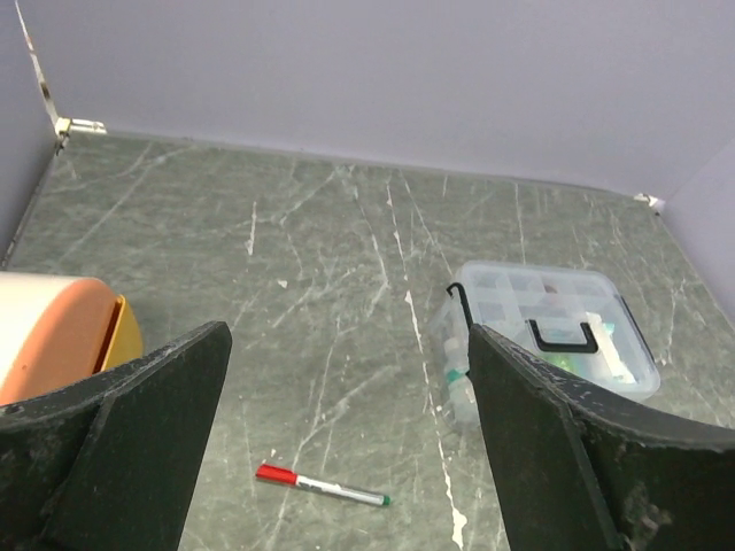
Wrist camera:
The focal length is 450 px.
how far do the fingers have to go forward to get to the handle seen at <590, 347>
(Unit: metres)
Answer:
0.180 meters
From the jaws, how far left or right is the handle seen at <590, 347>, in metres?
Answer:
0.244 meters to the right
